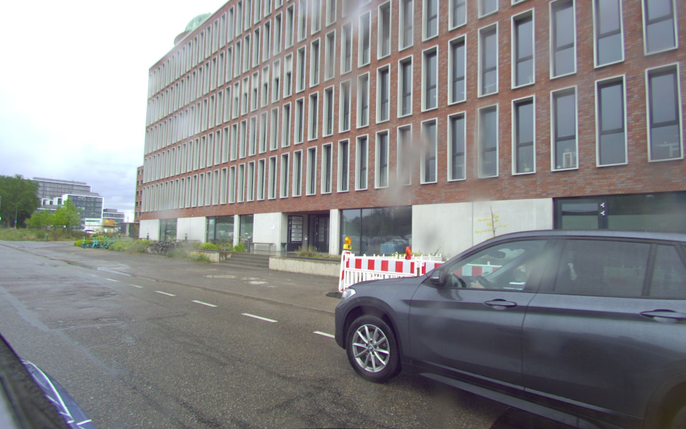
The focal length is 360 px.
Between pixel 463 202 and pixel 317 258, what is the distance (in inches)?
266

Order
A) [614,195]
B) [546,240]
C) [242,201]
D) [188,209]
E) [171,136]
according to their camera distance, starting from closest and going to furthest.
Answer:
[546,240], [614,195], [242,201], [188,209], [171,136]

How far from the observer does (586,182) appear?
484 inches

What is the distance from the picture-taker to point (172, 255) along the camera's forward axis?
23.5 metres

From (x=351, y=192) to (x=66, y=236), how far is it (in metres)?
53.2

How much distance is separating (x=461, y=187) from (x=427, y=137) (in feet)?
10.1

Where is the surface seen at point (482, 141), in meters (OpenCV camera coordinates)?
(6.15, -2.95, 15.10)

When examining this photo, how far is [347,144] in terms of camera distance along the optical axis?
19869 millimetres

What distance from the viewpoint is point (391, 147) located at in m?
18.0

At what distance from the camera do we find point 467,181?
15183 millimetres

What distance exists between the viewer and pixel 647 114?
37.0 feet

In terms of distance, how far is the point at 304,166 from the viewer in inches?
891

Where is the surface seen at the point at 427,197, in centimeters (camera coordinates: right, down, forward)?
(412, -70, 1645)

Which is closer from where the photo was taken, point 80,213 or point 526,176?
point 526,176

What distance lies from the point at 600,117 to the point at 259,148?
20.3 m

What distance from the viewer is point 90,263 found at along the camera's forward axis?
1851 centimetres

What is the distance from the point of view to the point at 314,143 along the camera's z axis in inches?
870

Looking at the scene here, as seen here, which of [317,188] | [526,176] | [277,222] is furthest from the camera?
[277,222]

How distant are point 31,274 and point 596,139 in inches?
761

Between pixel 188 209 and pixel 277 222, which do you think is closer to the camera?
pixel 277 222

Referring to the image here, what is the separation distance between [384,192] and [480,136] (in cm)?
529

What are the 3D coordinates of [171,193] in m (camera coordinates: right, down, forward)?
(-17.35, -1.98, 37.29)
